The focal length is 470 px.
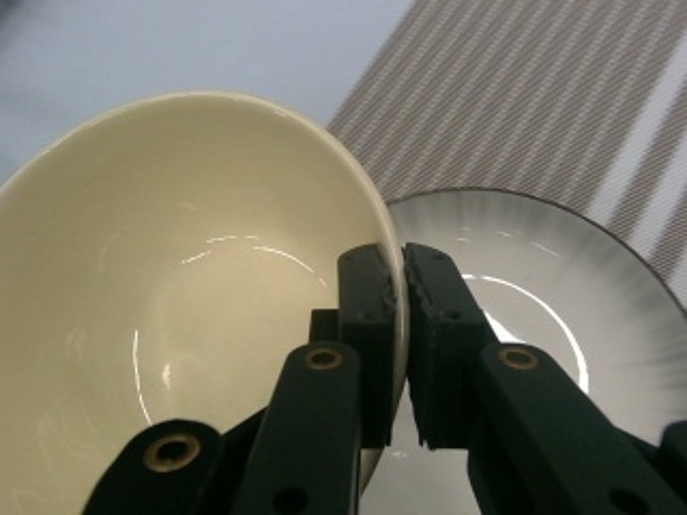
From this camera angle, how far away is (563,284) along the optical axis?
0.210m

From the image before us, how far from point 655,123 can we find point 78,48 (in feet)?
1.329

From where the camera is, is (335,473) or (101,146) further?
(101,146)

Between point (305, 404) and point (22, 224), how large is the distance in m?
0.093

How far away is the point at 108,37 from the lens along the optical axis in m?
0.364

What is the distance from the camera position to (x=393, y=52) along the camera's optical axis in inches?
11.44

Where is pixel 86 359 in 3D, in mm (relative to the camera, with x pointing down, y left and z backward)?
(35, 87, -159)

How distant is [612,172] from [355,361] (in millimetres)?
218

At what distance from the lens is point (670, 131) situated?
23.2 cm

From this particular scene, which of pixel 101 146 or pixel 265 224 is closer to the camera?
pixel 101 146

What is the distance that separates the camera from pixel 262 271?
167 millimetres

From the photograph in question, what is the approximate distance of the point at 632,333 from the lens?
19.4 centimetres

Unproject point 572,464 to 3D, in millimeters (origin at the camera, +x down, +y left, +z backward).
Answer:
(23, -25, -51)

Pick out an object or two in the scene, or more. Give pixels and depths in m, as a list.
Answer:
- white ribbed plate (563,282): 0.211 m
- striped placemat (563,97): 0.253 m
- cream bowl (140,322): 0.169 m

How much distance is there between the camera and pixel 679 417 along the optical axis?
0.176 meters

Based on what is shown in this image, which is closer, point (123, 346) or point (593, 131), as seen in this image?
point (123, 346)

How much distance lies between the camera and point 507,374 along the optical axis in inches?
2.64

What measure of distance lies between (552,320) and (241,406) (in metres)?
0.140
